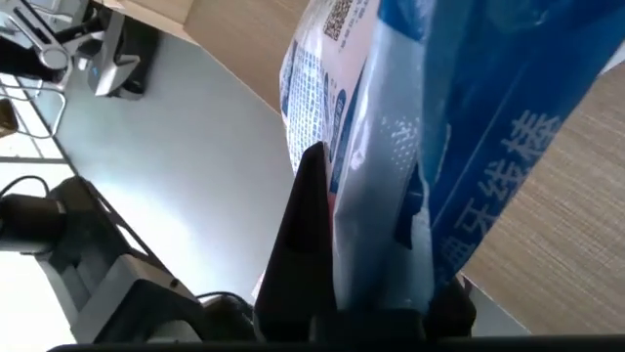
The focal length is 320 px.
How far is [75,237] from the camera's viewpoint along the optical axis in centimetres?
46.4

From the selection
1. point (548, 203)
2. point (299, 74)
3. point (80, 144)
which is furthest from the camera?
point (80, 144)

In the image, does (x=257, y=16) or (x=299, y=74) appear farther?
(x=257, y=16)

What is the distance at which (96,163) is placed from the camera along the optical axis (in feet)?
6.679

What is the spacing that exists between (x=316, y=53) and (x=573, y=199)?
0.229m

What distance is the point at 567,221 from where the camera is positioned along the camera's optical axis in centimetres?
23.1

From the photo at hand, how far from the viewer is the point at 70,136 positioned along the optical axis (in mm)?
2239

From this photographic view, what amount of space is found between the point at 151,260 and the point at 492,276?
1.388 ft

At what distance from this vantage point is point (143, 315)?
1.313 ft

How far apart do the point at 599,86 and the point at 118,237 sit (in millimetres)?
552

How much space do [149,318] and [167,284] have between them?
45 mm

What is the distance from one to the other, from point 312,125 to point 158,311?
393mm

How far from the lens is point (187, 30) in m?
0.484

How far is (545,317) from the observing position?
0.774ft

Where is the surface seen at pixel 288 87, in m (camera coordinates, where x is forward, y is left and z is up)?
(0.140, 0.010, 0.038)

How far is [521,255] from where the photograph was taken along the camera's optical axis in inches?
9.65

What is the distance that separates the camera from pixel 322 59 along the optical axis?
0.358 ft

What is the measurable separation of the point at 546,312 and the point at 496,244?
0.184ft

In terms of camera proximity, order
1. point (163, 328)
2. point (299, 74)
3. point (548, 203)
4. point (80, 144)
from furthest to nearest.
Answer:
point (80, 144), point (163, 328), point (548, 203), point (299, 74)

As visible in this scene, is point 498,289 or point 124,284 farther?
point 124,284

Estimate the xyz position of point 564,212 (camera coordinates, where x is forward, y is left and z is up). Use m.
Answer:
(0.232, -0.184, -0.028)

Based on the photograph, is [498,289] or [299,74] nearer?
[299,74]

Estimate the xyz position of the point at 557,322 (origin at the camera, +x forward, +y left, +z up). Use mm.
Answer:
(233, -179, -108)
